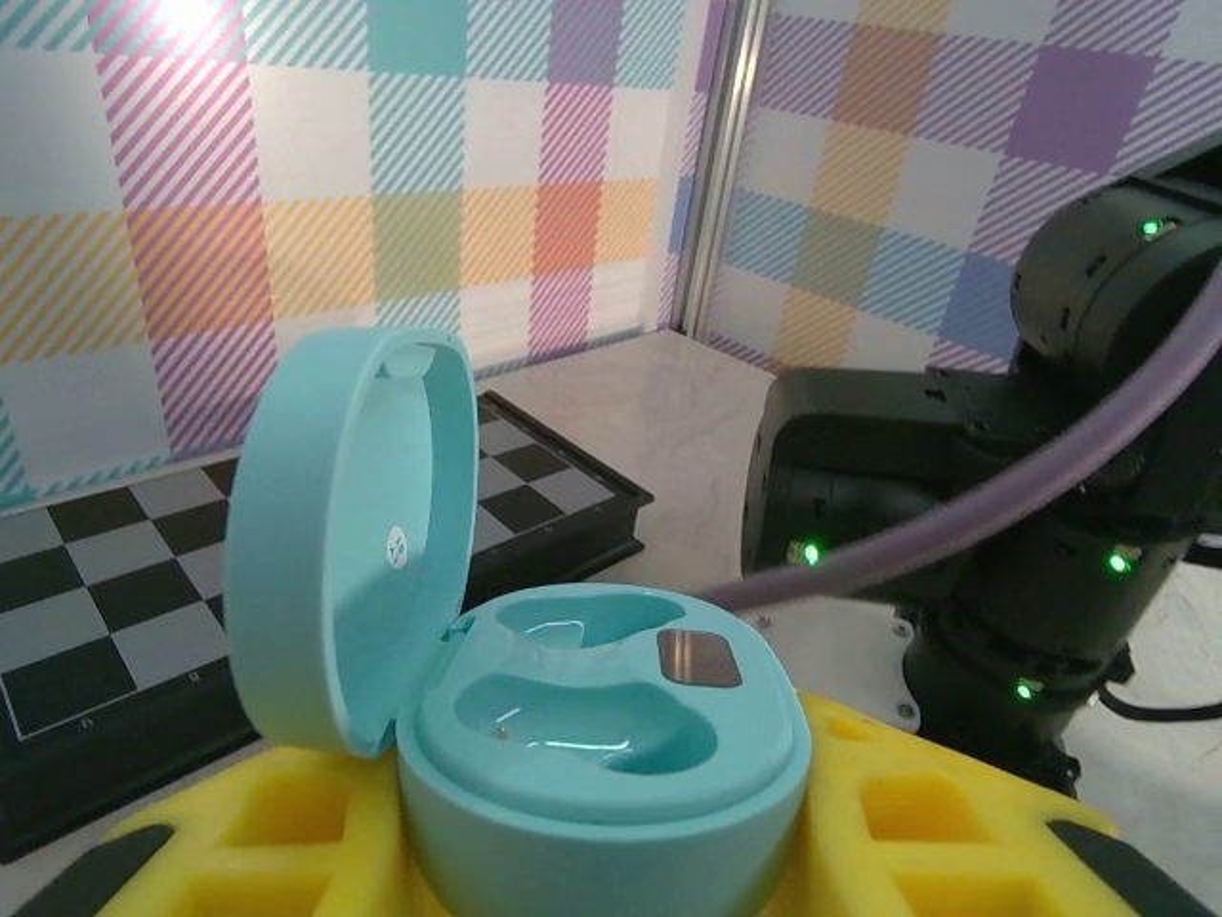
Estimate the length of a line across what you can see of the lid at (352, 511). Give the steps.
Actual span ~ 3.5 cm
Endpoints: (322, 750), (375, 329)
Apparent span = sqrt((375 - 322)**2 + (750 - 329)**2) = 424 px
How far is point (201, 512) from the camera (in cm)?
41.5
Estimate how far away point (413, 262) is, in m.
0.640
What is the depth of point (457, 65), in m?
0.591
